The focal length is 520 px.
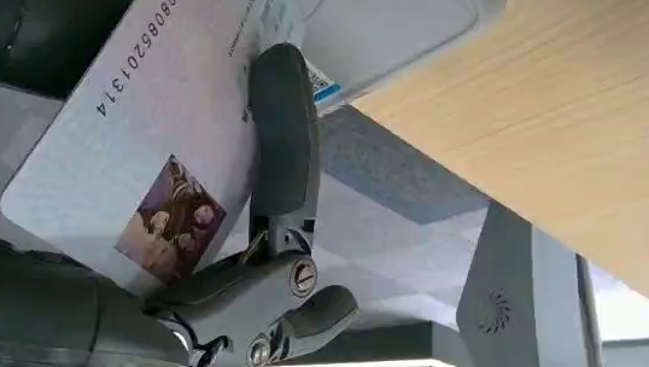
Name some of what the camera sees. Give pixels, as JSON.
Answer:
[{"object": "card", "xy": [163, 139]}]

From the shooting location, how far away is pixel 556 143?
0.754 ft

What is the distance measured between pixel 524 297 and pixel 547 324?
2.72 inches

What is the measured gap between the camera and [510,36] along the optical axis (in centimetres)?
17.9

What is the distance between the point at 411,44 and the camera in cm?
14.7

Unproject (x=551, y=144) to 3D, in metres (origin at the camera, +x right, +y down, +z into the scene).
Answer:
(0.095, -0.017, 0.231)

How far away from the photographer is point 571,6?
0.17 metres

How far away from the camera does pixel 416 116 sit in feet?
0.73

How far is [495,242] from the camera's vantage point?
131.5cm

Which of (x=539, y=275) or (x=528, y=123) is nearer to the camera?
(x=528, y=123)

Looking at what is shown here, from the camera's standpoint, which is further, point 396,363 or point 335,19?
point 396,363

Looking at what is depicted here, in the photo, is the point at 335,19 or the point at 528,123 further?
the point at 528,123

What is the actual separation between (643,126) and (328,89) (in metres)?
0.13

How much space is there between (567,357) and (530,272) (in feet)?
0.64

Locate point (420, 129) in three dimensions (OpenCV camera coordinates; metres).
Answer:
(0.040, -0.023, 0.231)

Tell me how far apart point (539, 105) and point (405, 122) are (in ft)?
0.17

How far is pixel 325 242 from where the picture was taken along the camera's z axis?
7.684 feet

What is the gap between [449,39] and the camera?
14.4cm
